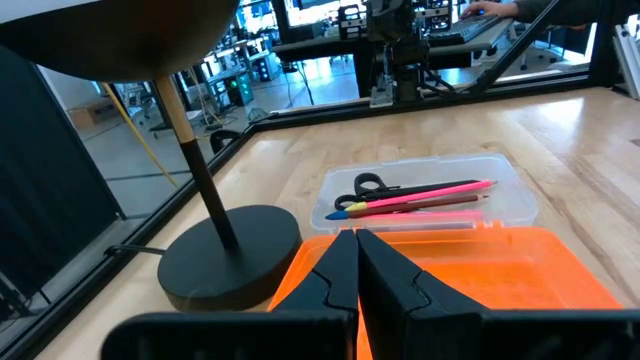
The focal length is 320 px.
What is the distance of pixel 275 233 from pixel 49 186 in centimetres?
218.4

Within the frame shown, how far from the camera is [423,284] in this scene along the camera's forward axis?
67 millimetres

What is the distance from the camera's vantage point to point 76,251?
6.506 ft

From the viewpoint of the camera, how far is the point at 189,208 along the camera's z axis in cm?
50.9

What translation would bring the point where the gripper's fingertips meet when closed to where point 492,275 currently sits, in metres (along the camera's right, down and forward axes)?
(0.132, 0.058, 0.159)

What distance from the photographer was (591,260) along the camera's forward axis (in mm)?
270

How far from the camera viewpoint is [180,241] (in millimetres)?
376

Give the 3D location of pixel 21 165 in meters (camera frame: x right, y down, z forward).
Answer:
(-1.651, -0.098, 1.756)

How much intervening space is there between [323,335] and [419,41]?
2.273 feet

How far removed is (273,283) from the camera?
11.94 inches

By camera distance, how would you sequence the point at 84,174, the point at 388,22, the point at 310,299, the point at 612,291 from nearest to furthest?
the point at 310,299 < the point at 612,291 < the point at 388,22 < the point at 84,174

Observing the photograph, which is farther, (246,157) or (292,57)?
(292,57)

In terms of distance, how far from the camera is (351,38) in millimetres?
557

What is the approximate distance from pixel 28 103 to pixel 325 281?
2472mm

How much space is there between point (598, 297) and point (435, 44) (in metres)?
0.924

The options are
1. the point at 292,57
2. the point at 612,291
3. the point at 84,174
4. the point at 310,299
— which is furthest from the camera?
the point at 84,174

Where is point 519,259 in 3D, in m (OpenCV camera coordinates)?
(0.169, 0.065, 0.276)

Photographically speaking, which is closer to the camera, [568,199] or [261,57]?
[568,199]

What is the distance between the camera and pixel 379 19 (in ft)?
1.640

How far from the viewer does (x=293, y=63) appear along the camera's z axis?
1.277 m

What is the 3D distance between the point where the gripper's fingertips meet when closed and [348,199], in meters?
0.274

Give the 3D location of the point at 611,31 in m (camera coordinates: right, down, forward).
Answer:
(0.518, -0.272, 0.576)

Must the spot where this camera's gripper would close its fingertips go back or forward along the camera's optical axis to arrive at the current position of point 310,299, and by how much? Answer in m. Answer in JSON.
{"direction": "back", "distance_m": 0.048}

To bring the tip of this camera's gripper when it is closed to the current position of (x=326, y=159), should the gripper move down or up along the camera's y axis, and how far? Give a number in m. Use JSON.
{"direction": "up", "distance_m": 0.061}

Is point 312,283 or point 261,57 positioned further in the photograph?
point 261,57

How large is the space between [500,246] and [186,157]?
0.961 feet

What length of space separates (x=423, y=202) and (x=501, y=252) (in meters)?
0.093
